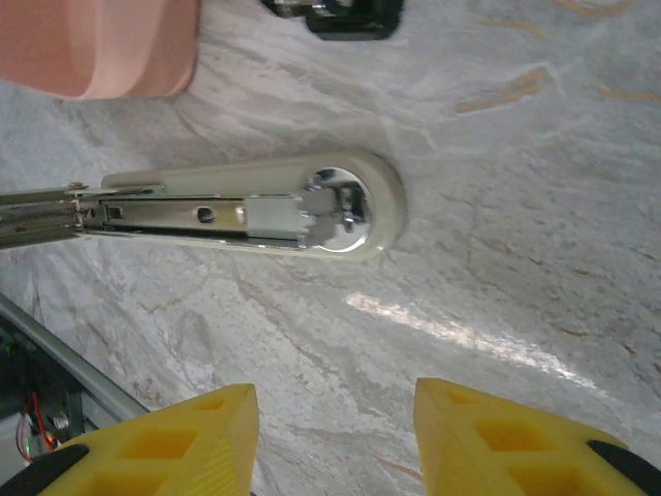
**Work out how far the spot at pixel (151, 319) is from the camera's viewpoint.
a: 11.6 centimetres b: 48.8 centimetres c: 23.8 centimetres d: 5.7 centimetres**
c

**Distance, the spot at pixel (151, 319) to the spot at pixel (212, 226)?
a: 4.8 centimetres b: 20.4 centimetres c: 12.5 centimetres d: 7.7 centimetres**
c

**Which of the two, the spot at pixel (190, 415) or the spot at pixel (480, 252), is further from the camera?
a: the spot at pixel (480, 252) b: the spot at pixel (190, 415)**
a

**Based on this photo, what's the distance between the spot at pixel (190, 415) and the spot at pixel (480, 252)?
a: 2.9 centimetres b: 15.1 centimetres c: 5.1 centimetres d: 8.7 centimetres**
d

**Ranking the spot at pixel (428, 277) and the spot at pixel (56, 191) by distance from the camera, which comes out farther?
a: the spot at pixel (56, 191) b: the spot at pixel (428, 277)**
a

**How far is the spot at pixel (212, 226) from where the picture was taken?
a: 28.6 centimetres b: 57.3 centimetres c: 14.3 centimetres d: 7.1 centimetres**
c

